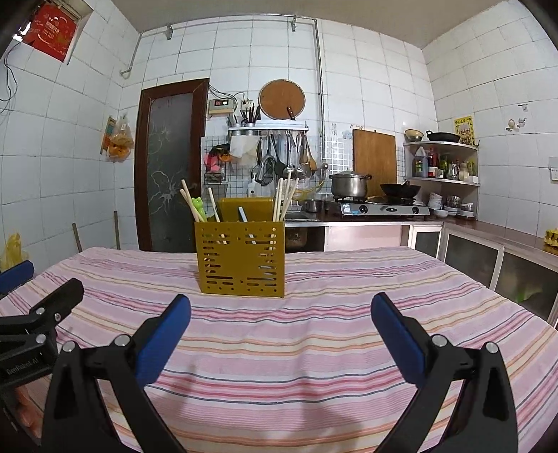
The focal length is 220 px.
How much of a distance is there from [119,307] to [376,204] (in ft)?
4.39

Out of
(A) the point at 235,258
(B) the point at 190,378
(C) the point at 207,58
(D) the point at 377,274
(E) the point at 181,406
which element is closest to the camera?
(E) the point at 181,406

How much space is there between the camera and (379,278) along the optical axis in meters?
0.41

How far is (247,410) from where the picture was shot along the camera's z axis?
0.14 metres

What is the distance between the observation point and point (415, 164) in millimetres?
1641

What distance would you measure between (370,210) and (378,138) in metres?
0.85

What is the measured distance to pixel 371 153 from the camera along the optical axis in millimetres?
1680

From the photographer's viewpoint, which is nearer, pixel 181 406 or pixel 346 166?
pixel 181 406

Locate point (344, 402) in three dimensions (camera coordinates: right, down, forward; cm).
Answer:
(5.8, 15.8, 14.4)

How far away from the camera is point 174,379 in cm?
16.6

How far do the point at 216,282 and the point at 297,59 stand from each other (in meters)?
1.94

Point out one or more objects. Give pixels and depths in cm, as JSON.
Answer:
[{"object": "single white-handled utensil", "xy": [242, 214], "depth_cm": 41.4}, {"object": "pot", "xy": [349, 185], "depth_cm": 131.4}, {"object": "dark door", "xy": [168, 167], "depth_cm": 159.3}, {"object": "stove", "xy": [383, 209], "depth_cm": 126.1}, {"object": "wok", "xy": [400, 190], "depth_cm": 134.2}]

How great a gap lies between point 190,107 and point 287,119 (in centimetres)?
80.5

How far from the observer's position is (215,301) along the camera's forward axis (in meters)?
0.34

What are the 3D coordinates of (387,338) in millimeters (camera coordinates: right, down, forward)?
(50, 52, 83)

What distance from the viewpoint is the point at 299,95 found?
155.1 cm

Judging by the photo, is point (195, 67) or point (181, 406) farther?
point (195, 67)

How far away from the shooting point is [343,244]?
1.23m
